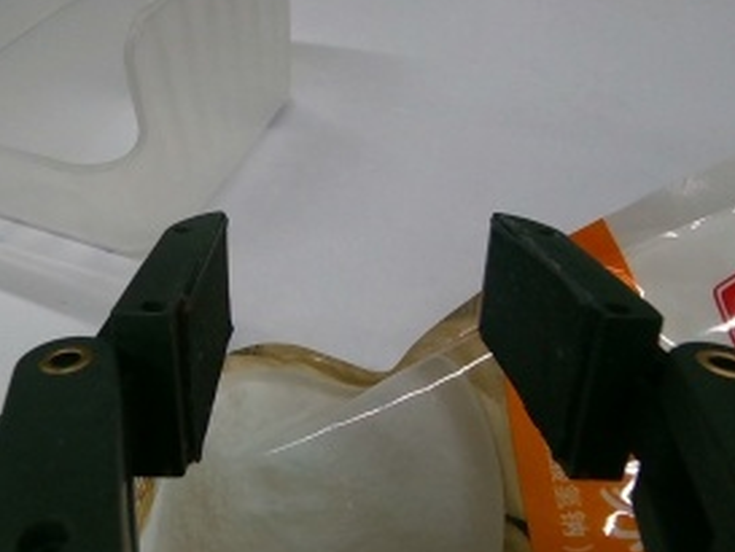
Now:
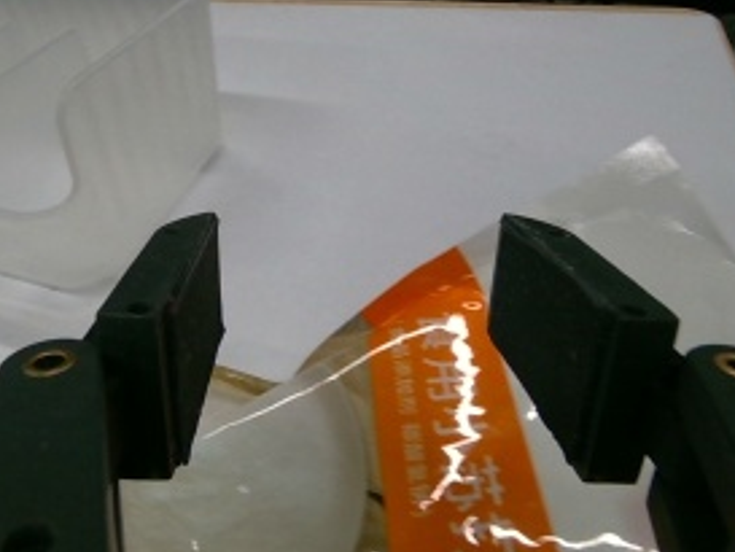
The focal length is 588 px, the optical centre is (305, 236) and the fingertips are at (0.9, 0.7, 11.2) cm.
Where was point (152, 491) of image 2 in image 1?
[243, 502]
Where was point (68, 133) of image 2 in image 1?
[136, 76]
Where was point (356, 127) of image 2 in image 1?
[439, 83]
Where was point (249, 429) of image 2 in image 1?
[358, 431]
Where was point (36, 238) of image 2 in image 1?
[95, 195]
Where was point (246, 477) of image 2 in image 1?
[357, 491]
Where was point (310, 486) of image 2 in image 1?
[436, 505]
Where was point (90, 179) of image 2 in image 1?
[156, 130]
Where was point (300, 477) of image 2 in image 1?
[422, 494]
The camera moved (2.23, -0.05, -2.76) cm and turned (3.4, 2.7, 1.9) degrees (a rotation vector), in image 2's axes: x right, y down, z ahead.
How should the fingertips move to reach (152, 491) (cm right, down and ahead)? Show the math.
Same point in image 1: (243, 502)
Lens distortion: small
Without the rotation = (243, 502) rotated by (-3.4, -2.7, -1.9) degrees = (222, 549)
Parallax in x = 222 − 152 = 70 px
Pixels from centre = 222 − 305 = -83 px
Depth = (focal length × move right − pixels from centre × move ahead) / parallax = (588 × 2.23 − (-83) × (-2.76)) / 70 = (1311.24 − 229.08) / 70 = 1082.16 / 70 = 15.5 cm
Right of the camera = (x − centre x) × depth / focal length = (152 − 305) × 15.5 / 588 = -4.0 cm
Down from the camera = (y − centre y) × depth / focal length = (491 − 236) × 15.5 / 588 = 6.7 cm
Offset = (right, down, depth) − fingertips = (-4.0, 6.7, 15.5) − (0.9, 0.7, 11.2) = (-4.9, 6.0, 4.3) cm
Would closing now pinch that exact spot? no
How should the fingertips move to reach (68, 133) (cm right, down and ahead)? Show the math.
Same point in image 1: (136, 76)
Lens distortion: small
Without the rotation = (136, 76) rotated by (-3.4, -2.7, -1.9) degrees = (104, 117)
Parallax in x = 104 − 68 = 36 px
Pixels from centre = 104 − 305 = -201 px
Depth = (focal length × move right − pixels from centre × move ahead) / parallax = (588 × 2.23 − (-201) × (-2.76)) / 36 = (1311.24 − 554.76) / 36 = 756.48 / 36 = 21.0 cm
Right of the camera = (x − centre x) × depth / focal length = (68 − 305) × 21.0 / 588 = -8.5 cm
Down from the camera = (y − centre y) × depth / focal length = (133 − 236) × 21.0 / 588 = -3.7 cm
Offset = (right, down, depth) − fingertips = (-8.5, -3.7, 21.0) − (0.9, 0.7, 11.2) = (-9.4, -4.4, 9.8) cm
Would closing now pinch that exact spot? no
